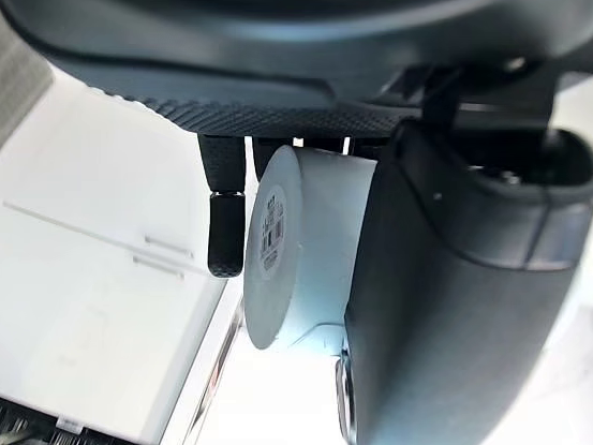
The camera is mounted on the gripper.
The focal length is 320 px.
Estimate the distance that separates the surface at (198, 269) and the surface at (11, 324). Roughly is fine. About 0.46 m, straight-line.
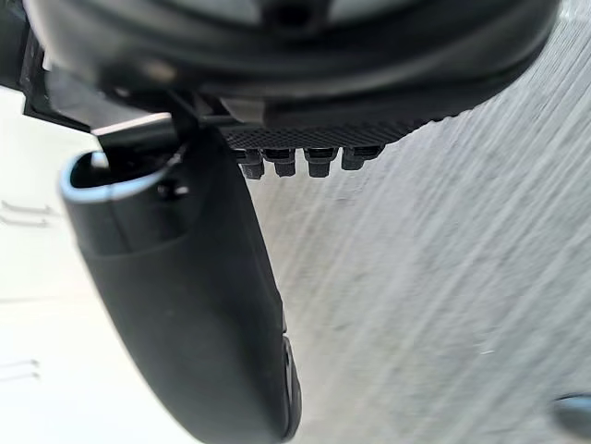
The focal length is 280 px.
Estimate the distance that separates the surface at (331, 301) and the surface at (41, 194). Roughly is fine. About 1.11 m, straight-line.
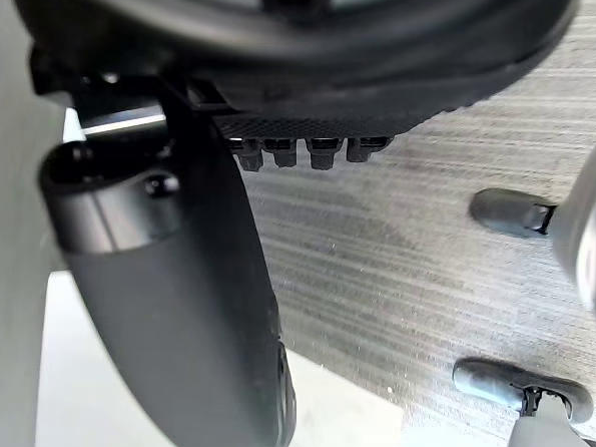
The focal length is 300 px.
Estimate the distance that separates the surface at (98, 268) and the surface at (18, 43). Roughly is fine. About 0.18 m, straight-line.
